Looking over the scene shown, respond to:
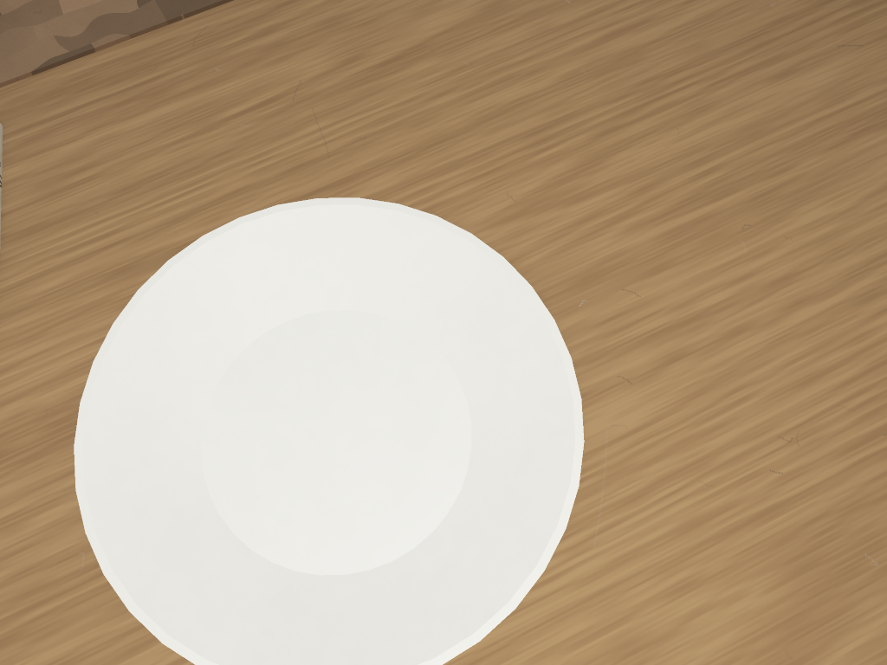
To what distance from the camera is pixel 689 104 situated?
0.38 meters

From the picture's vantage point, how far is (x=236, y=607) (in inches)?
11.66

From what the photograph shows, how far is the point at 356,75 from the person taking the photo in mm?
385

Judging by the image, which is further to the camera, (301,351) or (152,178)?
(152,178)

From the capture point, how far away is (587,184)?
1.199 feet

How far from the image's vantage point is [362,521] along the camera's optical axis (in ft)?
1.03

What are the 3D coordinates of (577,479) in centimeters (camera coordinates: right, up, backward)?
(4.5, -5.0, -29.9)

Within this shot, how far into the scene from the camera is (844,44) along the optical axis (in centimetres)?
38.9

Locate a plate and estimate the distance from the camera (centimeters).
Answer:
(329, 440), 32.5 centimeters

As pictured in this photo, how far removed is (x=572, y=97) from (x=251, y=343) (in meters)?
0.17

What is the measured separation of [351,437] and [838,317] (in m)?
0.19

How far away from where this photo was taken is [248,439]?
12.80 inches

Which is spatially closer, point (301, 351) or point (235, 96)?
point (301, 351)

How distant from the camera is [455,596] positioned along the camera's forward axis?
0.29 meters

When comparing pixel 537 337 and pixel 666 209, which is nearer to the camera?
pixel 537 337

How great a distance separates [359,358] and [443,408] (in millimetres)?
37

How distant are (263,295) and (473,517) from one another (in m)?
0.12

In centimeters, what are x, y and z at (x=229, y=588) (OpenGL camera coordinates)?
(-7.3, -8.7, -30.1)
